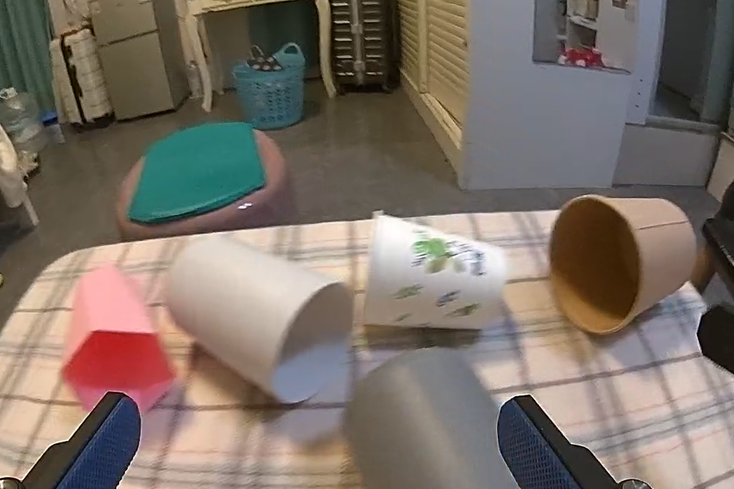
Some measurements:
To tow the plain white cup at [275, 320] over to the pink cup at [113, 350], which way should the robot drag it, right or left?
Left
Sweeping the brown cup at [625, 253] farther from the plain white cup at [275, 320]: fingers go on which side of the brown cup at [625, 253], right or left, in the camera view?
Left
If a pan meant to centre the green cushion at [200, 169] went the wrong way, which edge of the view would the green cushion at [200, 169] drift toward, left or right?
Left
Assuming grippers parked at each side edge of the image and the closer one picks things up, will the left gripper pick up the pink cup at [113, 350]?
Yes
